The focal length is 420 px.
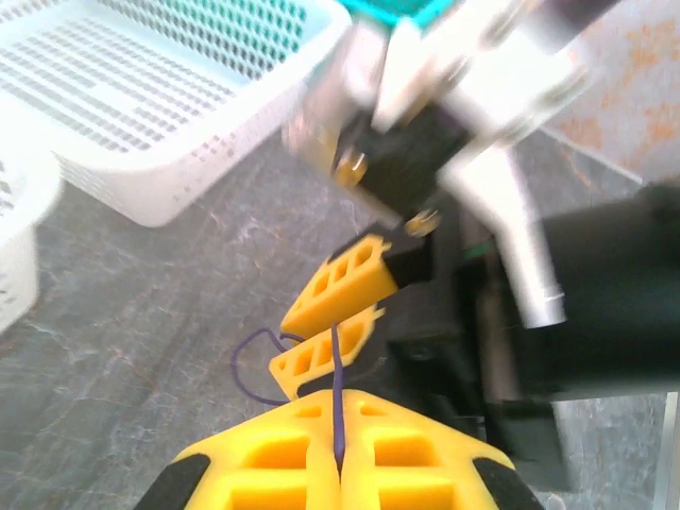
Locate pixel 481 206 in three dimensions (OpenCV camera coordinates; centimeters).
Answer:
(3.1, -1.0, 8.7)

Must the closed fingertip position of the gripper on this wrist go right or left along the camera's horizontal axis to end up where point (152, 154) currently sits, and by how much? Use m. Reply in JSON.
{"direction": "left", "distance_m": 0.095}

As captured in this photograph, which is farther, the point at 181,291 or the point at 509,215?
the point at 181,291

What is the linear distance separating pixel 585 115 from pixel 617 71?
60 millimetres

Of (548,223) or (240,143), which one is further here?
(240,143)

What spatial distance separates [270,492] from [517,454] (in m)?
0.065

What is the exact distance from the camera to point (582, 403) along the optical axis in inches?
11.60

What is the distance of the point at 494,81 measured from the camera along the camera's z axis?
0.067 metres

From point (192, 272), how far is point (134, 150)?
0.129 metres

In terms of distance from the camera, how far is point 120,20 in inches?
17.52

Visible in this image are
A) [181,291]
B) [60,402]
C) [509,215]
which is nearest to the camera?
[509,215]

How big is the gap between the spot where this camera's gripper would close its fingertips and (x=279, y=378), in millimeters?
64

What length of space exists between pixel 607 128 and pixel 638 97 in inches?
1.85

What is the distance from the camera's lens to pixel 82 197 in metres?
0.318

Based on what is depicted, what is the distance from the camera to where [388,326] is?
119 millimetres

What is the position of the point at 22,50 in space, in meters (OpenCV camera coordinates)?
(-0.297, -0.196, 0.395)

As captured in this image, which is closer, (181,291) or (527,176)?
(181,291)

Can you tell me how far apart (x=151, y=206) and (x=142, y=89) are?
0.181 meters

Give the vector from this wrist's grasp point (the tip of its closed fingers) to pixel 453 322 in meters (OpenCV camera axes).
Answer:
(0.029, -0.018, 0.012)

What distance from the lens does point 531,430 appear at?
8.8cm

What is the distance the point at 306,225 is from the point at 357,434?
27.9 centimetres

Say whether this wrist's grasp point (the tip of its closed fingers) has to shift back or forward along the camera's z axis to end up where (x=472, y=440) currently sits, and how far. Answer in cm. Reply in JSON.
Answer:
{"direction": "back", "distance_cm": 2.5}

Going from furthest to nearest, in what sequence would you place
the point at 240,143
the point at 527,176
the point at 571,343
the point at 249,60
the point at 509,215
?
1. the point at 527,176
2. the point at 249,60
3. the point at 240,143
4. the point at 571,343
5. the point at 509,215

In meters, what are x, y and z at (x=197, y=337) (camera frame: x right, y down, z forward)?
(-0.090, 0.053, 0.271)

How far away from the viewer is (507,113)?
0.068 metres

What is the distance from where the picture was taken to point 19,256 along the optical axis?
0.684ft

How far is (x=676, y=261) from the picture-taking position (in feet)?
0.326
